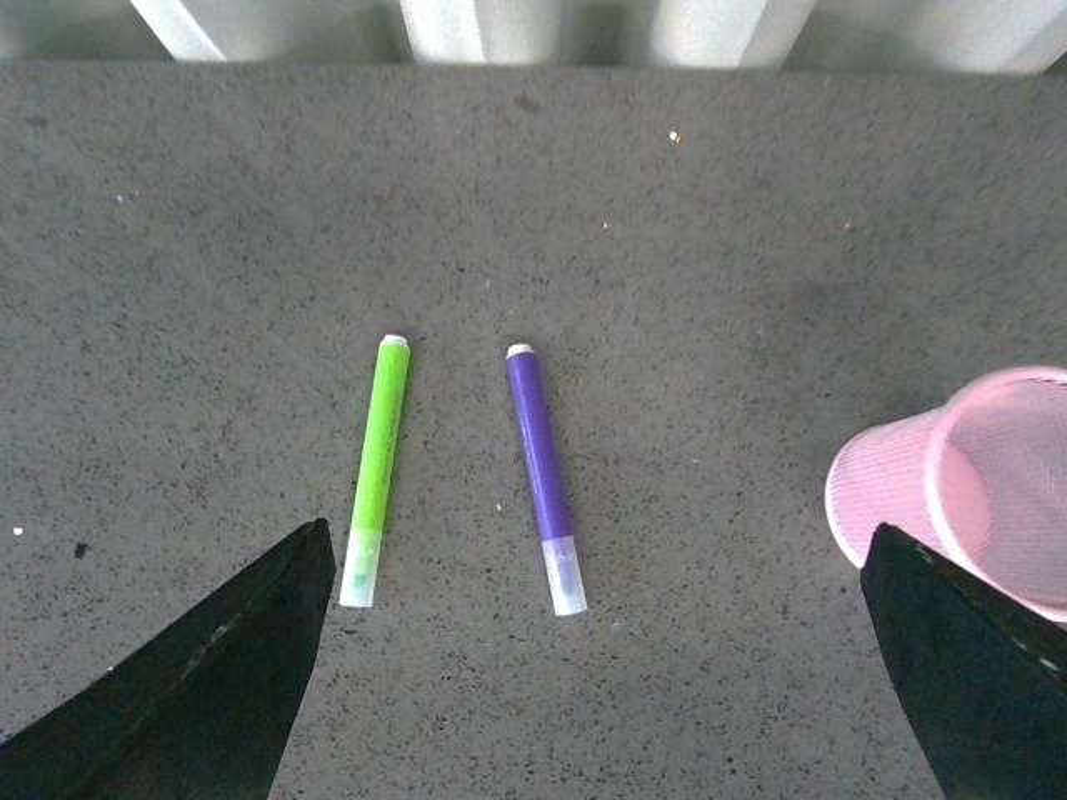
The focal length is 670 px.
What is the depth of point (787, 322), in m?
0.345
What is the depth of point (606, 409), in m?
0.334
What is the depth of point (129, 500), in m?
0.324
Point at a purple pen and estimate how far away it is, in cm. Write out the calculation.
Location: (524, 374)
Edge pixels: (518, 344), (572, 613)
Size in the image = √((572 − 518)² + (613 − 344)²) = 274 px
Real size ≈ 13.1 cm
Distance from the camera = focal length × real size / size in the image = 670 × 13.1 / 274 = 32.0 cm
